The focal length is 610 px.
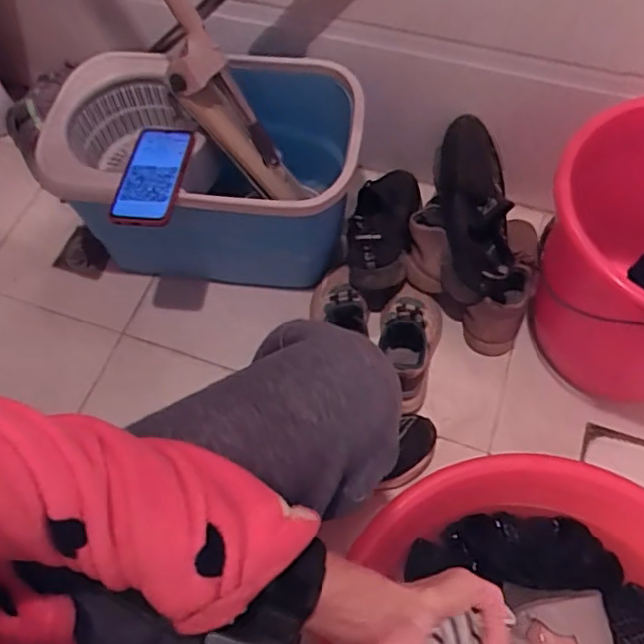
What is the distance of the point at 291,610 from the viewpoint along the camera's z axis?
0.39 m

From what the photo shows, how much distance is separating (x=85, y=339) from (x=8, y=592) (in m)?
0.67

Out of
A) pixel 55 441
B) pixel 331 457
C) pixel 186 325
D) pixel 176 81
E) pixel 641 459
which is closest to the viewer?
pixel 55 441

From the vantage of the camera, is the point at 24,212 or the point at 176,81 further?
the point at 24,212

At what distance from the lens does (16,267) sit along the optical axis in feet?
3.57

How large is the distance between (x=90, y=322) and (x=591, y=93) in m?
0.87

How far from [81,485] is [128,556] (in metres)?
0.06

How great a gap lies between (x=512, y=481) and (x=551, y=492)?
0.179ft

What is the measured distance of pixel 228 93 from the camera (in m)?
0.83

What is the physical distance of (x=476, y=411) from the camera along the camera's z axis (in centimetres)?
93.3

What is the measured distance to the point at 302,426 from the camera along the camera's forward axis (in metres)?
0.40

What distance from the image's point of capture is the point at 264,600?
1.271ft

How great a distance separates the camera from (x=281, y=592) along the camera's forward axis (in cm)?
38.5

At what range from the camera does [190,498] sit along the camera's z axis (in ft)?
1.22

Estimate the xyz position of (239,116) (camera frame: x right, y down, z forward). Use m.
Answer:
(-0.117, -0.291, 0.859)

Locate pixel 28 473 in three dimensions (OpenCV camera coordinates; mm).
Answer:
(-155, 80, 318)

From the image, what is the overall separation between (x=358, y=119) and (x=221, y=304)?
1.246ft

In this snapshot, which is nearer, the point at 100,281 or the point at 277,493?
the point at 277,493

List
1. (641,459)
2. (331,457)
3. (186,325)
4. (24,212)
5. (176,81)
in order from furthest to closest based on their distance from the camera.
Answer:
(24,212)
(186,325)
(641,459)
(176,81)
(331,457)

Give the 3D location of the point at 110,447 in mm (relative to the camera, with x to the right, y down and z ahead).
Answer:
(-127, 75, 363)

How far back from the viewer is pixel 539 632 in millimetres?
716

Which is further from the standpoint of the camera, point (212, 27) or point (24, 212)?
point (24, 212)

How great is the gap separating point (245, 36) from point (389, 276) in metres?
0.47
